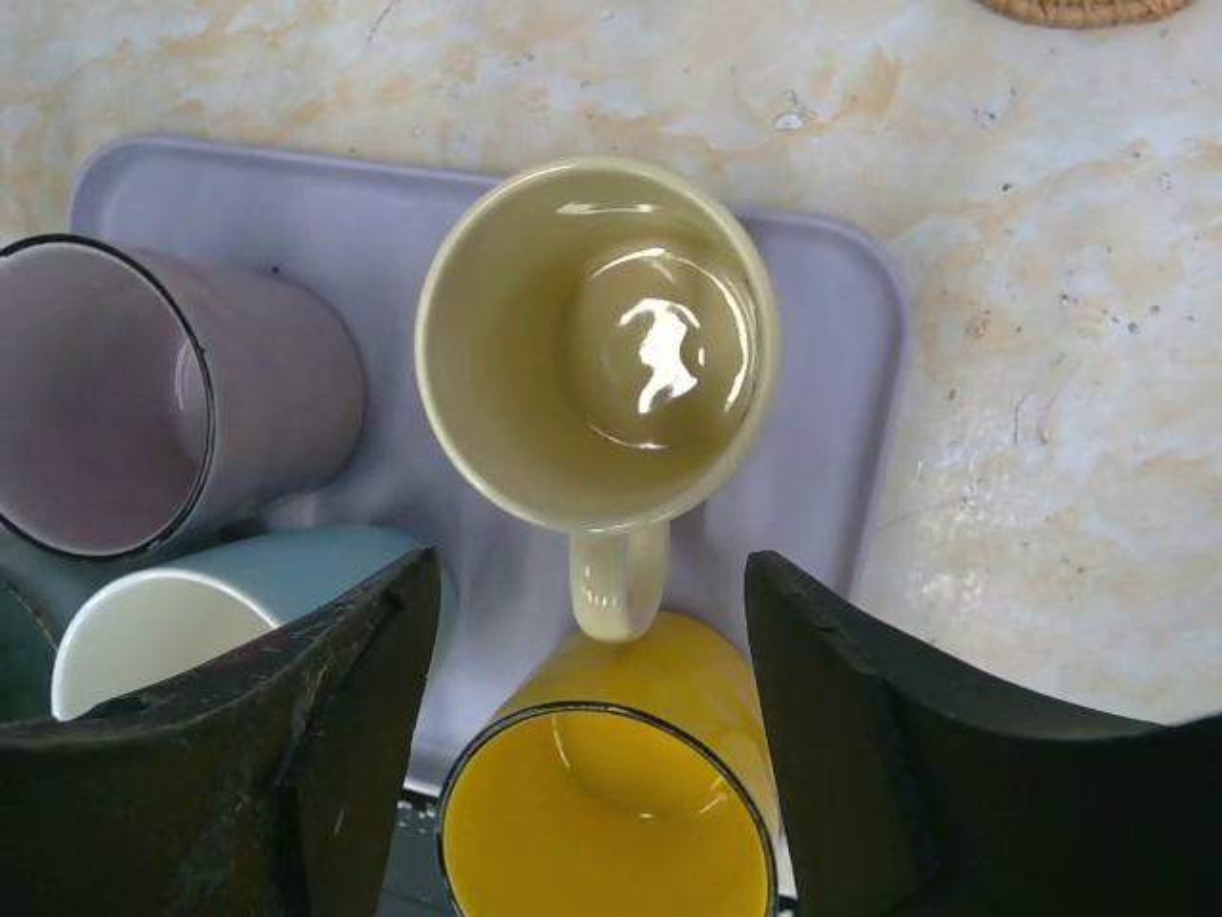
Q: Any idea how wide the cup at [600, 333] is?
A: Around 7.8 cm across.
Q: The cup at [600, 333] — depth?
A: Roughly 24.7 cm from the viewpoint.
